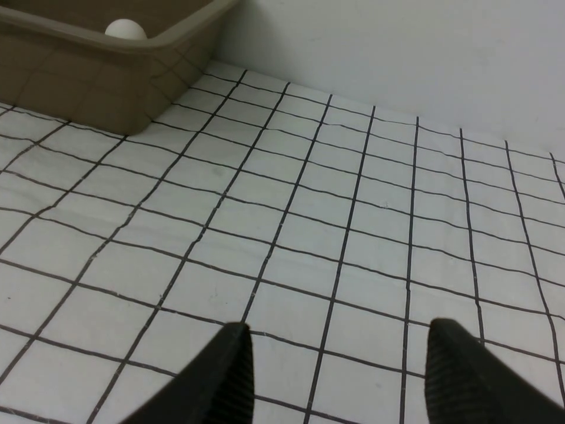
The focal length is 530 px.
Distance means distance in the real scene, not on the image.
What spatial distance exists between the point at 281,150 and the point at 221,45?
7.42 inches

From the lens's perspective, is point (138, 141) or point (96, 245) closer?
point (96, 245)

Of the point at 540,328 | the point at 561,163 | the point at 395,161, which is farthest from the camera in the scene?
the point at 561,163

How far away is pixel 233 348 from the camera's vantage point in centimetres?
10.2

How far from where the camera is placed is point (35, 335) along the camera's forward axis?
285 mm

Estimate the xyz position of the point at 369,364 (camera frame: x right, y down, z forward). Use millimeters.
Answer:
(49, 86, 298)

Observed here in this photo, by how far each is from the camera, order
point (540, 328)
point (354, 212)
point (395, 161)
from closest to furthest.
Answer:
point (540, 328) → point (354, 212) → point (395, 161)

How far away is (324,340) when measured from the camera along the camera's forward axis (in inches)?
12.08

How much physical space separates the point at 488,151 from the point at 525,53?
99mm

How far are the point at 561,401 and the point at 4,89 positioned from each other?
0.461m

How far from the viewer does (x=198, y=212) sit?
38.6cm

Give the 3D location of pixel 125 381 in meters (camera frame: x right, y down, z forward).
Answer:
(-0.077, 0.084, 0.270)

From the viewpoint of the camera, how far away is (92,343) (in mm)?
286

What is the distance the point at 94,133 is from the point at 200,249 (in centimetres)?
16.2

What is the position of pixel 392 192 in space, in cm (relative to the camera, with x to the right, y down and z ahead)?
(9.4, -1.7, 44.7)

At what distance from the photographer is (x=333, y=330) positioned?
0.314 m

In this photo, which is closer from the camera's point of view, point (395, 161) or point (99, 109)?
point (99, 109)

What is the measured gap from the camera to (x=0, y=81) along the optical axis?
1.456 feet

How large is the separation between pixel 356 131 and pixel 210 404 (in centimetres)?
46.5

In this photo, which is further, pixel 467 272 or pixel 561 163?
pixel 561 163

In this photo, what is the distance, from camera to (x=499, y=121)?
55.4 cm

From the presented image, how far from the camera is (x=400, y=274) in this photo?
36.4 cm

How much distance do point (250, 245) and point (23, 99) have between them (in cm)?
23.6
